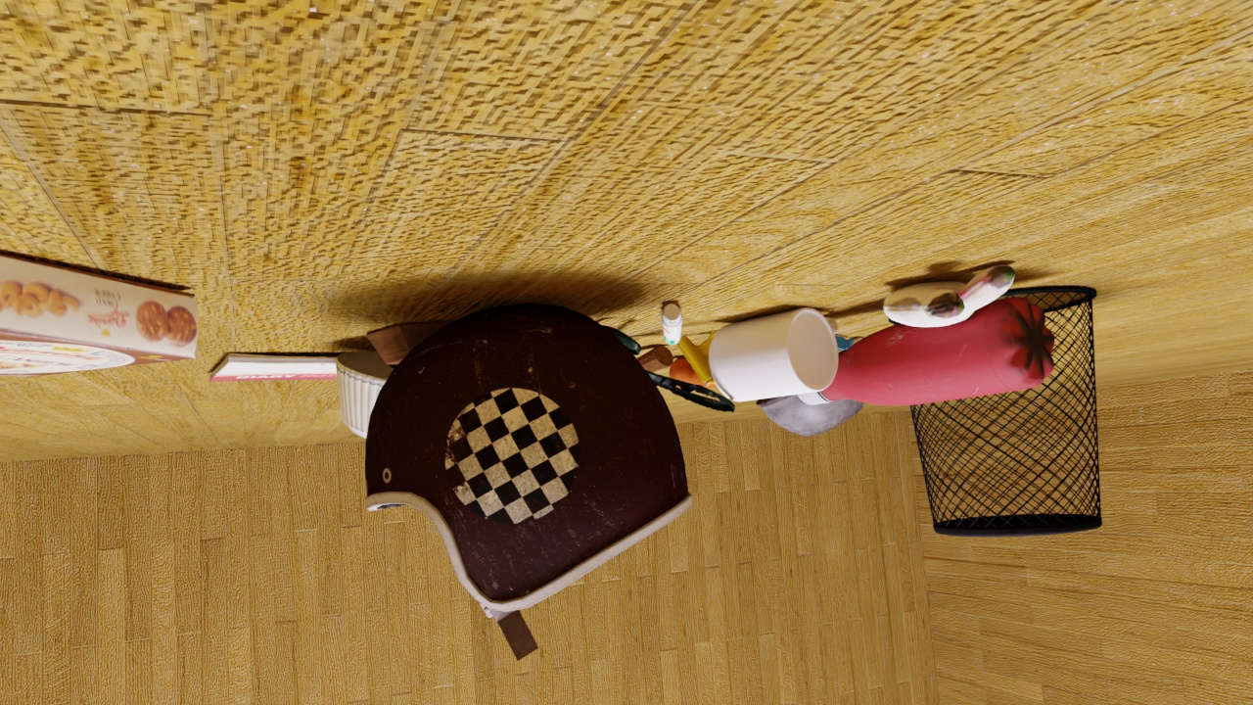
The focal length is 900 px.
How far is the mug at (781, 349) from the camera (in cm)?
82.4
